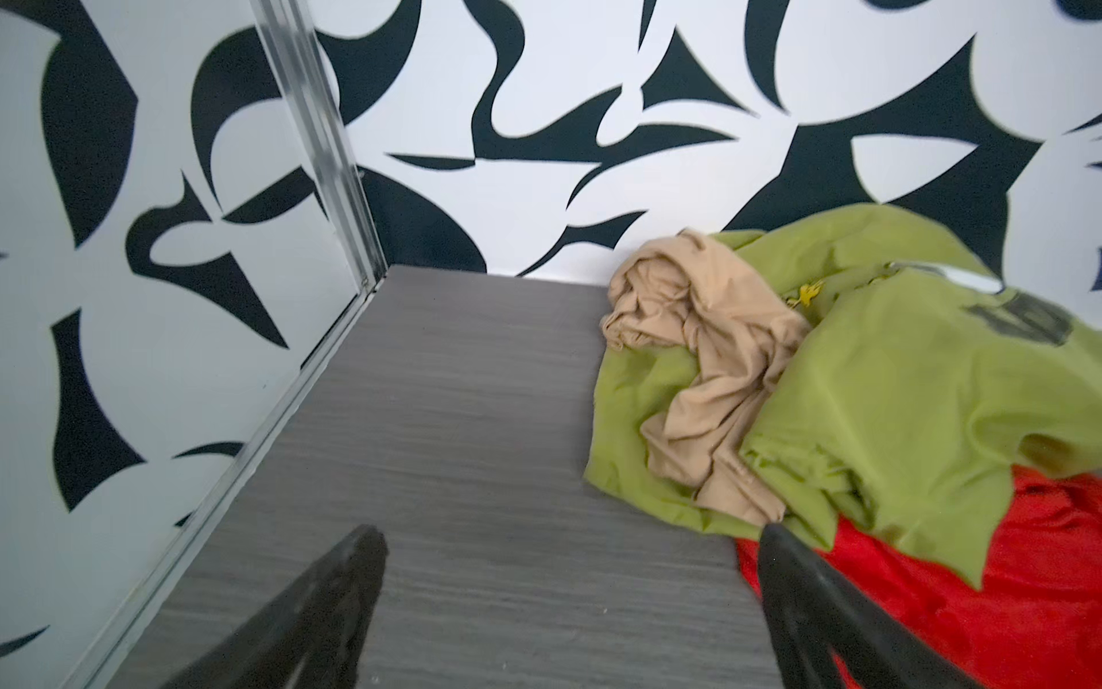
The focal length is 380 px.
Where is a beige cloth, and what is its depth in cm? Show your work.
Location: (690, 295)
Endpoints: (683, 484), (717, 242)
Apparent size = sqrt((717 - 683)^2 + (484 - 242)^2) = 244 px
Actual size ≈ 20.7 cm
Distance = focal length * actual size / apparent size = 380 * 20.7 / 244 = 32.2 cm
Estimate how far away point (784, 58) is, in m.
0.363
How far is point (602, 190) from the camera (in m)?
0.458
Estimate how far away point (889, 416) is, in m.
0.234
